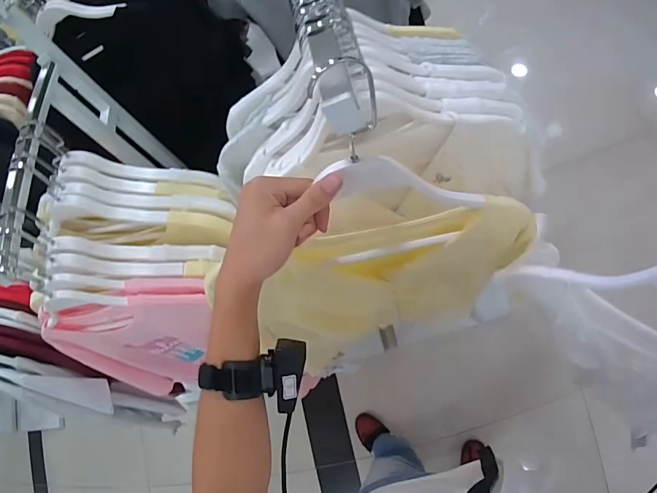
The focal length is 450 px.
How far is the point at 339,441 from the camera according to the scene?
137.0cm

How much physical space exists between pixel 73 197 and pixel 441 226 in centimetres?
50.6

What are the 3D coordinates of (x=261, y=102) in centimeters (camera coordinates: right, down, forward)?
(-9.2, -19.6, 58.4)

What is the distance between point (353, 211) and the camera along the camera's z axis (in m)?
0.637

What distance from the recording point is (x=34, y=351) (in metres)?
0.678

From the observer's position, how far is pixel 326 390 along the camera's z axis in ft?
4.697

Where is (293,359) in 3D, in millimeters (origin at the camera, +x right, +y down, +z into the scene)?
(-33, 106, 412)

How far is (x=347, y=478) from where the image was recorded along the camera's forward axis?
4.352 feet

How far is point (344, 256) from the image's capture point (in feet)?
1.623

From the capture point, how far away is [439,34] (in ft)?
1.810

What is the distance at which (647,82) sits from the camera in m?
2.383

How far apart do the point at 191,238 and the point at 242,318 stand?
10.70 inches

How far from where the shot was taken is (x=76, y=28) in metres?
0.676

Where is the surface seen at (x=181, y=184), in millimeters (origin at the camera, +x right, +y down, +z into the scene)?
(-223, -93, 653)
